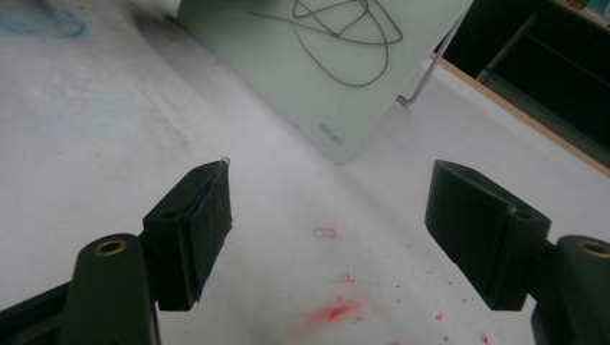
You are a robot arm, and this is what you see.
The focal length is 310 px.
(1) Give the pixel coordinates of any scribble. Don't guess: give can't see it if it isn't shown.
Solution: (346, 35)
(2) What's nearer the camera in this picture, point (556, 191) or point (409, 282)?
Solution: point (409, 282)
